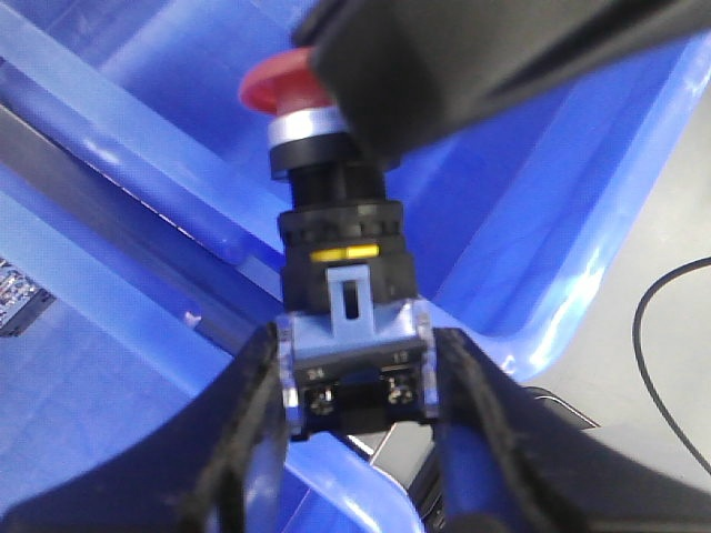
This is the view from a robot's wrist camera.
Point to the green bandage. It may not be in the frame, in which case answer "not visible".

not visible

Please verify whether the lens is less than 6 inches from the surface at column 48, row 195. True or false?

false

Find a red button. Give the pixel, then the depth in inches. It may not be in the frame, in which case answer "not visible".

column 277, row 83, 5 inches

